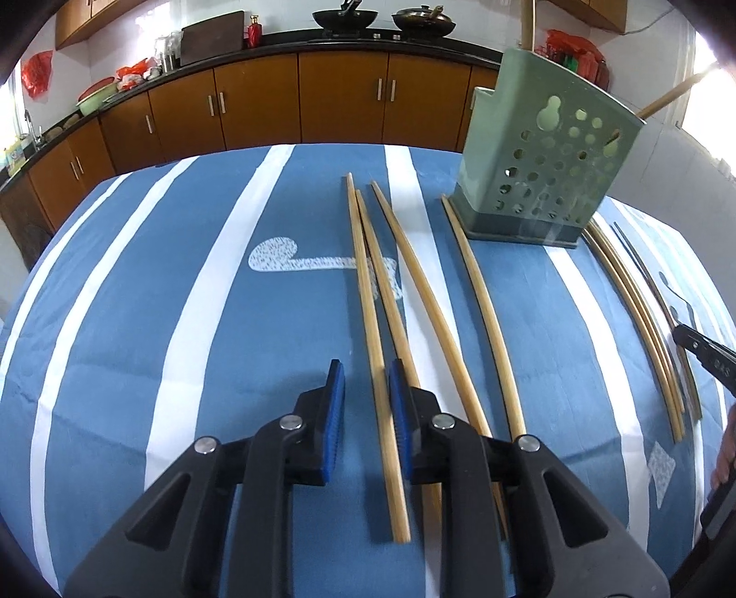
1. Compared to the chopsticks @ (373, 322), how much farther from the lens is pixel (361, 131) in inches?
39.6
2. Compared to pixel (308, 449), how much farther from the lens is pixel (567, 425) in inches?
1.9
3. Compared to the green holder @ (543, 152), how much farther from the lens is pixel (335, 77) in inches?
30.9
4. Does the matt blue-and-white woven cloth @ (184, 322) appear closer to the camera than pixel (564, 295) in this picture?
Yes.
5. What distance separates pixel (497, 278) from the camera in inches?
7.0
